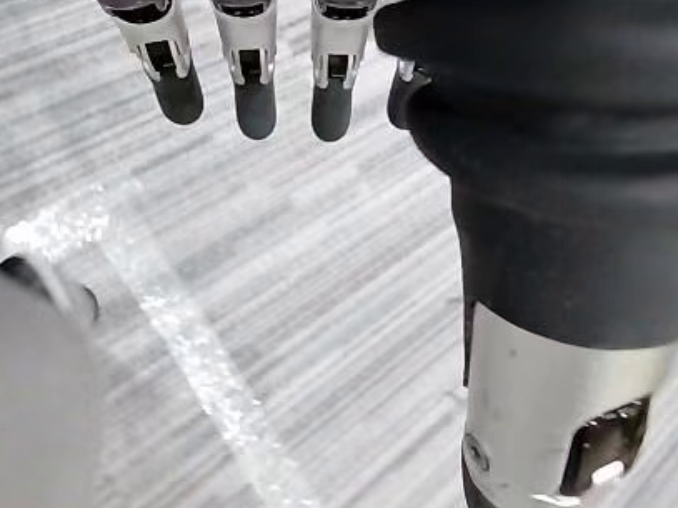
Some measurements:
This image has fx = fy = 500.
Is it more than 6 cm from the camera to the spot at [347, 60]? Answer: Yes.
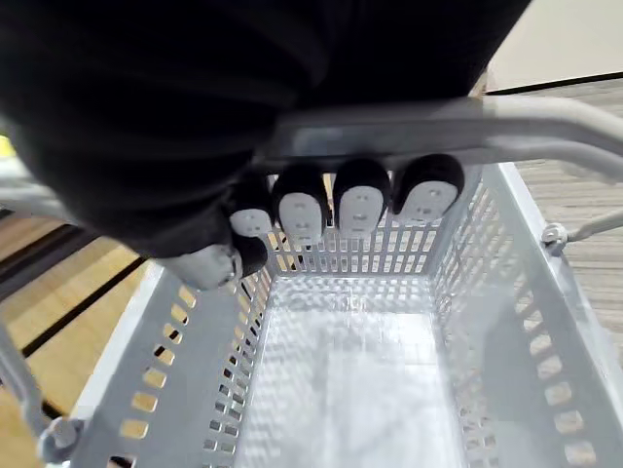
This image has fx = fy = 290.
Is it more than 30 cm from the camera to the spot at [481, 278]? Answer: No.
